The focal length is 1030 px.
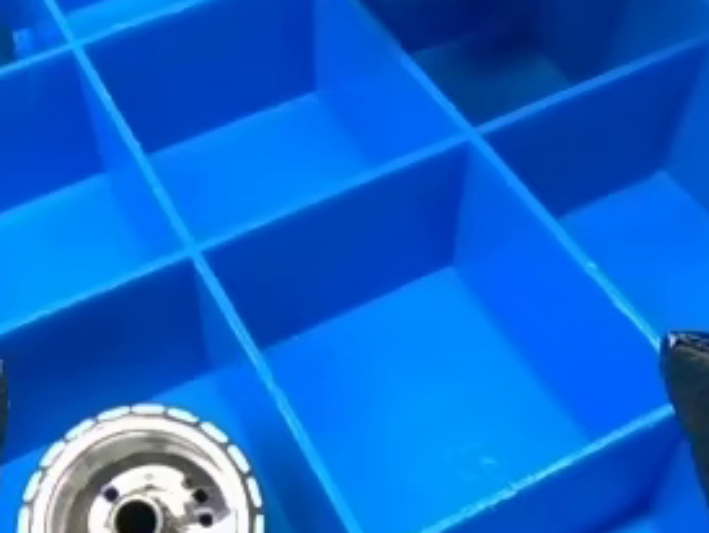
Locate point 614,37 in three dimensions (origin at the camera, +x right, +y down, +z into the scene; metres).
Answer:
(0.051, -0.046, 0.208)

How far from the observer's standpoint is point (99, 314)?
16.0 centimetres

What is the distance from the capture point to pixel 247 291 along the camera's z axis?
174 mm

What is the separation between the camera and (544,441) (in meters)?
0.179

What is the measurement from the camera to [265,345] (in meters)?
0.188

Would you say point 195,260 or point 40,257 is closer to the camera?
point 195,260

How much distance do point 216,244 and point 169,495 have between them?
40mm

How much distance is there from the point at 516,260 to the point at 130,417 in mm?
69

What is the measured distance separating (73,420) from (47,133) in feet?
0.195

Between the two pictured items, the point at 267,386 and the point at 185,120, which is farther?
the point at 185,120

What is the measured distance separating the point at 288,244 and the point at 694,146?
8.4 centimetres

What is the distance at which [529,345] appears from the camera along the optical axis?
0.184 meters

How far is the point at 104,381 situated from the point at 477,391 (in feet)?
0.215

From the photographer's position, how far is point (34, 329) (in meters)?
0.153

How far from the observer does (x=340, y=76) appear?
0.212m

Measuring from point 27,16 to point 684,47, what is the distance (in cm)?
13.8

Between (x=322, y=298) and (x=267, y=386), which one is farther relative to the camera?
(x=322, y=298)

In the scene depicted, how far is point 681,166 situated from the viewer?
20.7 centimetres

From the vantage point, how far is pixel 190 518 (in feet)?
0.504

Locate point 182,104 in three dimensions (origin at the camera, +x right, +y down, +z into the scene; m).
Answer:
(-0.037, -0.034, 0.212)

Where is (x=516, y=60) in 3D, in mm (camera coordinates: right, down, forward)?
(35, -46, 231)
